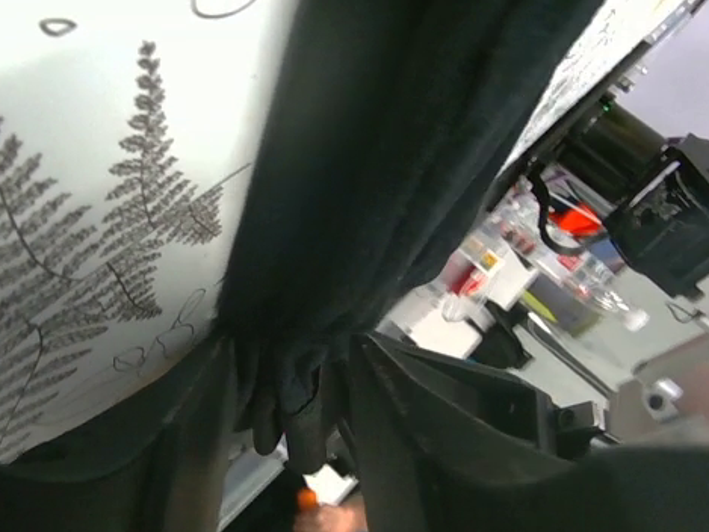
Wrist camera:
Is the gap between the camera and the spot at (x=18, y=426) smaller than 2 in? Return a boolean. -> false
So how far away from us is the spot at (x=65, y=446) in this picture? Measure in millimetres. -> It's roughly 72 mm from the lens.
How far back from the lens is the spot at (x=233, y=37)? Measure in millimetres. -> I'd estimate 69 mm.
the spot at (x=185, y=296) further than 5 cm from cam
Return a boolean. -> true
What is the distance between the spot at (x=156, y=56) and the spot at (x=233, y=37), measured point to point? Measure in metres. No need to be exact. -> Around 0.01 m, point to point.
